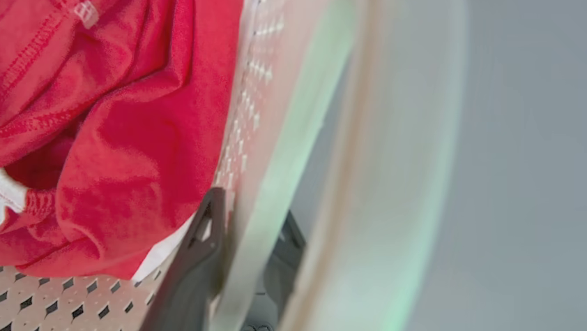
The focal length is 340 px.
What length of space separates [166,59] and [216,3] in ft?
0.117

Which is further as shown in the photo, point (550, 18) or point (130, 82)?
point (550, 18)

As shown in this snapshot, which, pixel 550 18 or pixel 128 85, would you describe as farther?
pixel 550 18

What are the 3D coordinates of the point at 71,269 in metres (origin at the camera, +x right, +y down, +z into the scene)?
(-0.116, 0.055, 0.164)

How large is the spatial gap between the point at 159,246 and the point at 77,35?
0.351 ft

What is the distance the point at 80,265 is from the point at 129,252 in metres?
0.031

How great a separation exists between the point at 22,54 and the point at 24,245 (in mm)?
99

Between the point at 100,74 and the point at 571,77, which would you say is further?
the point at 571,77

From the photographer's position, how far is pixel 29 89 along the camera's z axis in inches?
5.57

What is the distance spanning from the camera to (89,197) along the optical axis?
14.9 cm

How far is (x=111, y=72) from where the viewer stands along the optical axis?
0.150m

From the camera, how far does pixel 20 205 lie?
151 mm

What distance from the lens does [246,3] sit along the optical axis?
15.6 cm

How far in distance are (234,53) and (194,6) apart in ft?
0.093

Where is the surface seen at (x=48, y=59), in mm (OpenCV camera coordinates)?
(-108, -48, 139)

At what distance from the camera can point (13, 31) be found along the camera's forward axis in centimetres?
13.4

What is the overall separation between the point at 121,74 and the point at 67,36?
1.05 inches

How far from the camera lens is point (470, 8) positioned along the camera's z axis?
0.352m

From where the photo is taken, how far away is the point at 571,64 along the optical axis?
37.5 cm

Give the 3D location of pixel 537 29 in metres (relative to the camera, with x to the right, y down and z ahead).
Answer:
(0.230, -0.129, 0.366)

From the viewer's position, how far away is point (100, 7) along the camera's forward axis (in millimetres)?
140
